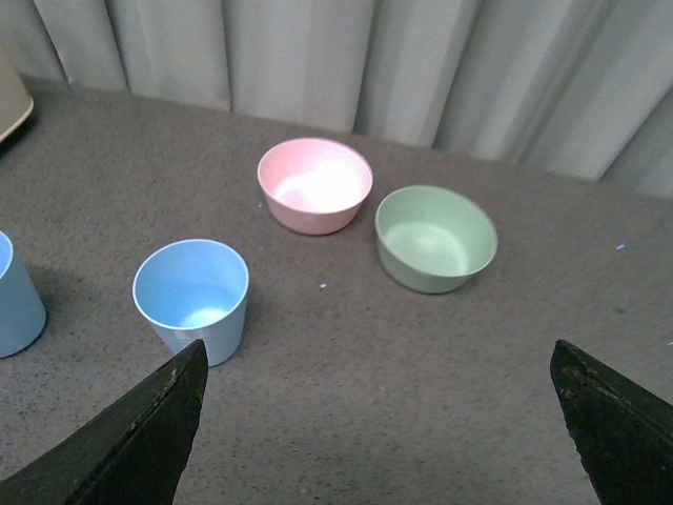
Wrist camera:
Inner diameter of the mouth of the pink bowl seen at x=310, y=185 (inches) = 4
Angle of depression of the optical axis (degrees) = 49
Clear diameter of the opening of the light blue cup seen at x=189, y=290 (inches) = 3
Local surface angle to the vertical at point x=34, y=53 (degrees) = 6
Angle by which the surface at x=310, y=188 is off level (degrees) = 9
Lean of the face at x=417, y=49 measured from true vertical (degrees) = 2
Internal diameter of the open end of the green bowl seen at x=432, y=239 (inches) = 4
